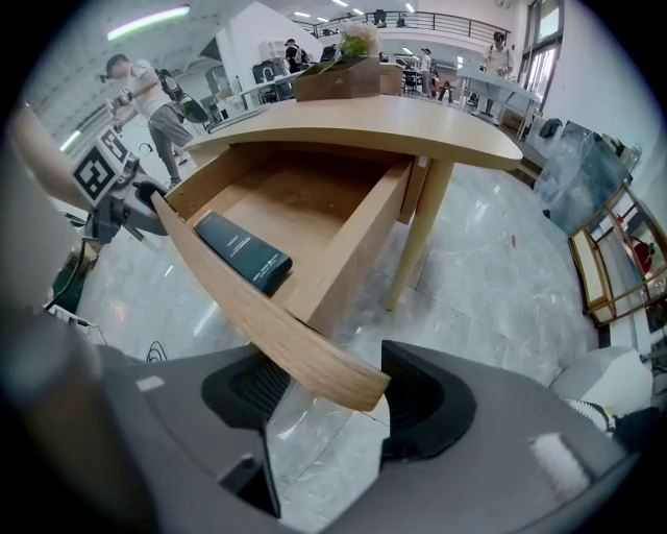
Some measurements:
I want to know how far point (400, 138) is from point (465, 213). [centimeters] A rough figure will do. 83 centimeters
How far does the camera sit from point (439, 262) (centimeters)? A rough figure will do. 53 centimeters
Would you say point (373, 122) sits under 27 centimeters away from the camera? yes
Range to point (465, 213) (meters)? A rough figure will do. 0.65 meters
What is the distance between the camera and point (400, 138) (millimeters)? 98 millimeters
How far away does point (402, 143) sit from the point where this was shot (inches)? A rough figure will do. 4 inches
